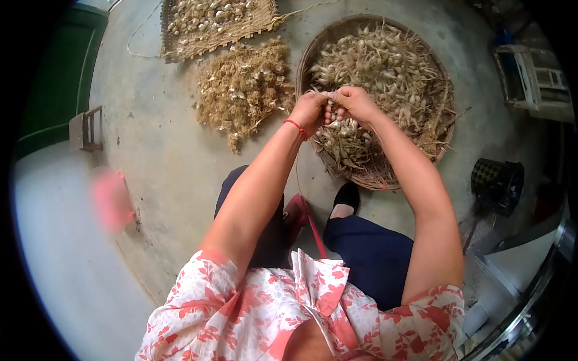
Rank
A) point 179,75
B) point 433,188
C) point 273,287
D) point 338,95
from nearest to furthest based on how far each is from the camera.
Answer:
point 273,287, point 433,188, point 338,95, point 179,75

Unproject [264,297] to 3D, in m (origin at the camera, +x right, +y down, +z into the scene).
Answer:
(-0.047, 0.161, 0.212)

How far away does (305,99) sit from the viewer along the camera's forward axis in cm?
34.8

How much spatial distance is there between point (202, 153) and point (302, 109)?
424 mm

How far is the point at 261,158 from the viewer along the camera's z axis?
311 mm

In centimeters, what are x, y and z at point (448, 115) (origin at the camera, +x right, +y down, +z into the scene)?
(56.2, -23.9, 49.6)

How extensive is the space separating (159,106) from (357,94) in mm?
683

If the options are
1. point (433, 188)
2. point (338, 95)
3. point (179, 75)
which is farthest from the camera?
point (179, 75)

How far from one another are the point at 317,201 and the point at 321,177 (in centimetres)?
8.2

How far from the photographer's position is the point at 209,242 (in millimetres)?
236

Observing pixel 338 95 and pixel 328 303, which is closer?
pixel 328 303

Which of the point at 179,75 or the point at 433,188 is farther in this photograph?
the point at 179,75

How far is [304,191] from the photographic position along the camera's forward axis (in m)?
0.628

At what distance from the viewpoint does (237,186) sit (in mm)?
292

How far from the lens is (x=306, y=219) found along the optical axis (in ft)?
1.436

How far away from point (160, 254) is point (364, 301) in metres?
0.945

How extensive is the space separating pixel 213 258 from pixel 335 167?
39.6cm

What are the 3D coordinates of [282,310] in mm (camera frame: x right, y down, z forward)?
(-19, 154, 177)

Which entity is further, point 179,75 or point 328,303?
point 179,75

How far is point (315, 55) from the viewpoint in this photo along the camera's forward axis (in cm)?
46.0

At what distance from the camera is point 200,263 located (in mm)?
191

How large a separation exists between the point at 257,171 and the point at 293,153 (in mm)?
79

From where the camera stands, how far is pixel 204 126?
550mm
